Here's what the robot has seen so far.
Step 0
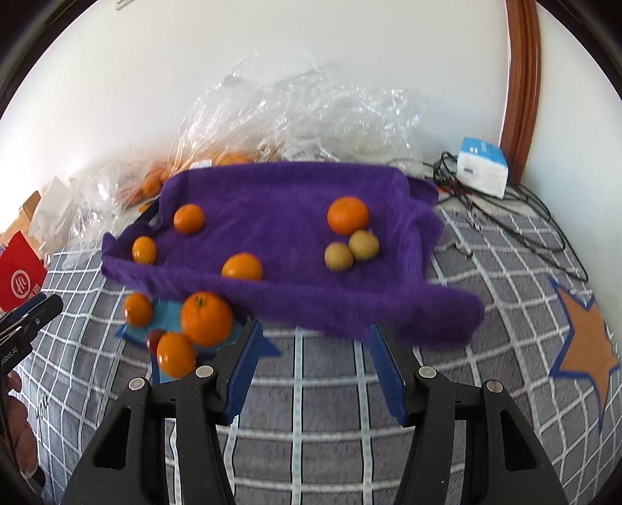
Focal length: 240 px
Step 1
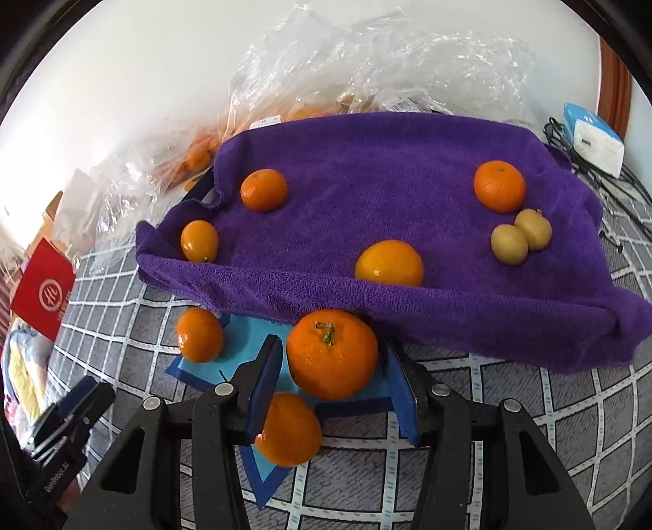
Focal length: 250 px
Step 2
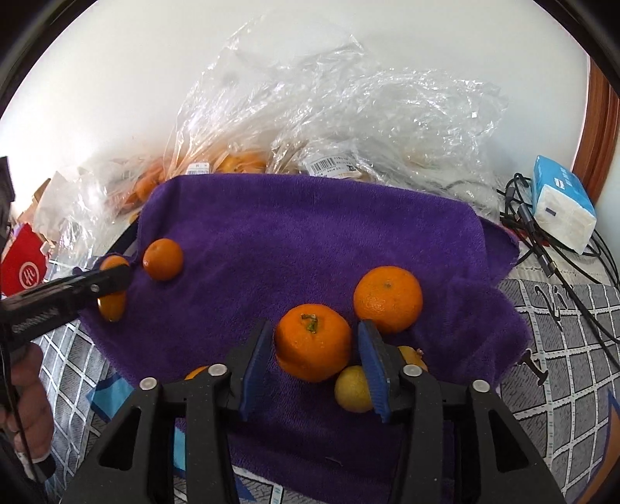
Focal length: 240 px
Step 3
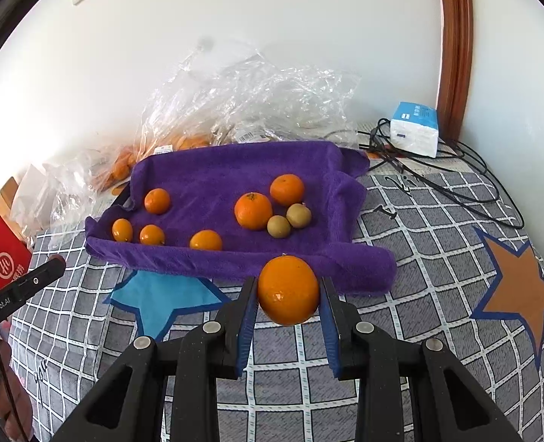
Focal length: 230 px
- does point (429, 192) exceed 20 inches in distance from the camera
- Nope
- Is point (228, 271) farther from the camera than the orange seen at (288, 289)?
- Yep
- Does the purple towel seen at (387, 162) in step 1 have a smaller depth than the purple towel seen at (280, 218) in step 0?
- Yep
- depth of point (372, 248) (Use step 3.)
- 7.2 inches
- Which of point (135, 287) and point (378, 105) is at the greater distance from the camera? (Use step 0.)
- Point (378, 105)
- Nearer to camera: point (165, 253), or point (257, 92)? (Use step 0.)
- Point (165, 253)
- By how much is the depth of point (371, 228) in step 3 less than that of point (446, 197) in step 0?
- 1.9 inches
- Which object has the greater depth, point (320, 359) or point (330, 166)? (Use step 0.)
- Point (330, 166)
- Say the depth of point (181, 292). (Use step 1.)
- 6.6 inches
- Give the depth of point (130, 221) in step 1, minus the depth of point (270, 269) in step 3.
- 5.6 inches
